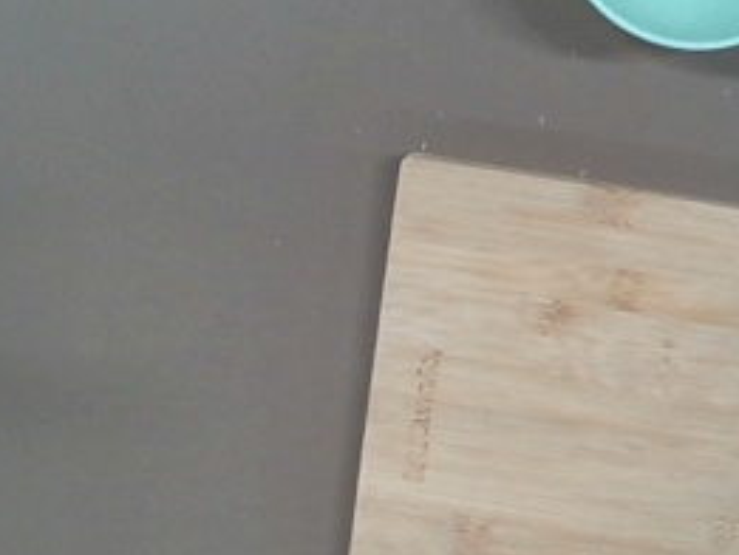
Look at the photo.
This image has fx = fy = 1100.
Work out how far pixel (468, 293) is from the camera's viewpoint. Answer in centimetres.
Approx. 50.6cm.
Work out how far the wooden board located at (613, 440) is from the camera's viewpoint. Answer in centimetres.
Approx. 51.1cm.
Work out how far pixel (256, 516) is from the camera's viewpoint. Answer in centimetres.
Approx. 56.3cm.
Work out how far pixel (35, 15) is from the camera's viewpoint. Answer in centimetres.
Approx. 52.3cm.
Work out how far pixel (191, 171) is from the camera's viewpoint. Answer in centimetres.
Approx. 52.9cm.
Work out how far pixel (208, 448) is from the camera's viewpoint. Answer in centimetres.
Approx. 55.9cm.
